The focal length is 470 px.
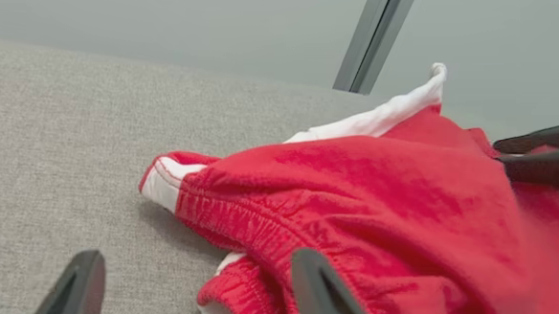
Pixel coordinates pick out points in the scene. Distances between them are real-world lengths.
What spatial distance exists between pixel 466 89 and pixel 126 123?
0.677 m

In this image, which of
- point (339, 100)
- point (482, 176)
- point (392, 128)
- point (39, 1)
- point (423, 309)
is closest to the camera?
point (423, 309)

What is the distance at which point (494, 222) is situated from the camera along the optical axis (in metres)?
0.200

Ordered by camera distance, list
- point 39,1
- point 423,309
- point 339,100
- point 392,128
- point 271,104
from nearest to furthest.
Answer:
point 423,309
point 392,128
point 271,104
point 339,100
point 39,1

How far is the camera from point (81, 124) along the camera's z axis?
276mm

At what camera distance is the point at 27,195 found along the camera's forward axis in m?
0.212

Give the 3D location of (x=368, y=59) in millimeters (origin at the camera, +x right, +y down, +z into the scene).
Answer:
(133, -146, 782)

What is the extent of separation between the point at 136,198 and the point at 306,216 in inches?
3.76

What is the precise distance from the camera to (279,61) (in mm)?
741

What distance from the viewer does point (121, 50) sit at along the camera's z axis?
681 mm

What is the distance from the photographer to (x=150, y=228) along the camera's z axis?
0.708 ft

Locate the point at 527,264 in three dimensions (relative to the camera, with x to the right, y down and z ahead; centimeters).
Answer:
(9.6, 4.2, 19.2)

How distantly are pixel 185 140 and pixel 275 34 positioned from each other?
1.516ft

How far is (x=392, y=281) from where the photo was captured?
0.164 meters

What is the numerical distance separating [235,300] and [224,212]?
0.039 m

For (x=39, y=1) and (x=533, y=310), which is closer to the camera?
(x=533, y=310)

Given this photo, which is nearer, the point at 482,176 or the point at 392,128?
the point at 482,176

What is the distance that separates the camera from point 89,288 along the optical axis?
8.5cm

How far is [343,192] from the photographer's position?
0.193m

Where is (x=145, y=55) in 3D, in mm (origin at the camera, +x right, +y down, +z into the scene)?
(-195, -148, 696)

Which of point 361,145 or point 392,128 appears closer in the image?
point 361,145

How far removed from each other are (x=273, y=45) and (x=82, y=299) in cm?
67.2

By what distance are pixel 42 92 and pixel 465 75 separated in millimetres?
688
